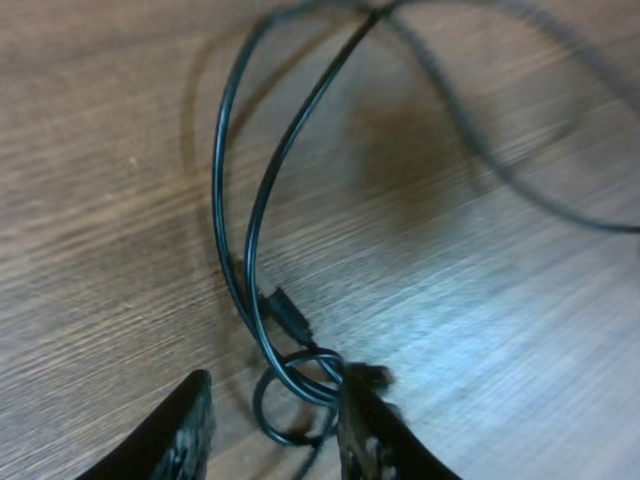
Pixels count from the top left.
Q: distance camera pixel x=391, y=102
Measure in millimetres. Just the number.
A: 174
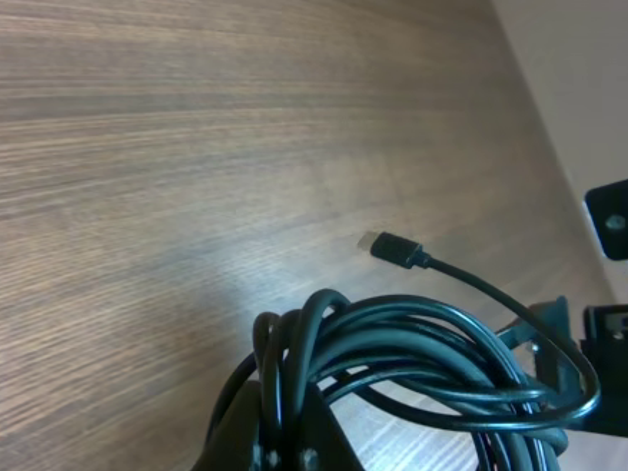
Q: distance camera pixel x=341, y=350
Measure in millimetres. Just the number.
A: 107
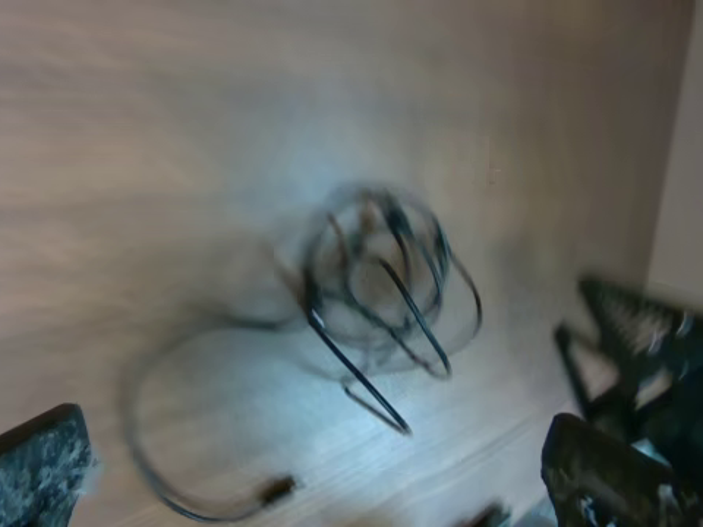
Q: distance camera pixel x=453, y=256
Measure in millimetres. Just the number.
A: 432
